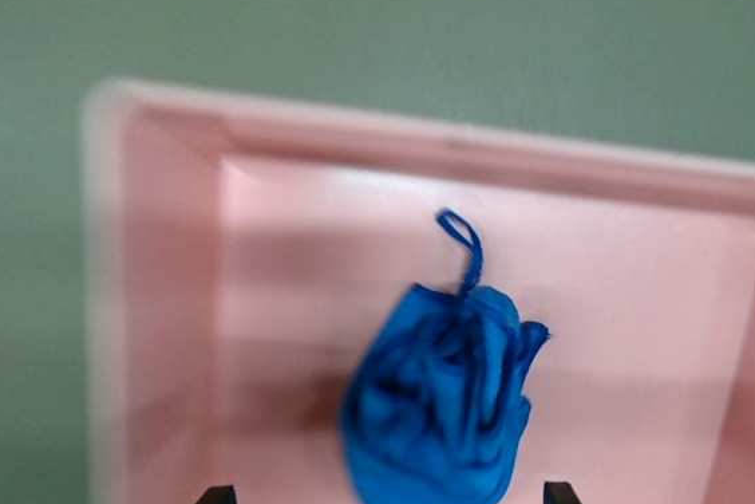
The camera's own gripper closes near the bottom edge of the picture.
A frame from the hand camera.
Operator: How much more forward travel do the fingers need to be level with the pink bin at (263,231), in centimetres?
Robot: 12.3 cm
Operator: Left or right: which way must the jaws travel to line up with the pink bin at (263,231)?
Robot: Left
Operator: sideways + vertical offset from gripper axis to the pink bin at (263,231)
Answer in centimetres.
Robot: Left by 7.4 cm / up by 8.5 cm
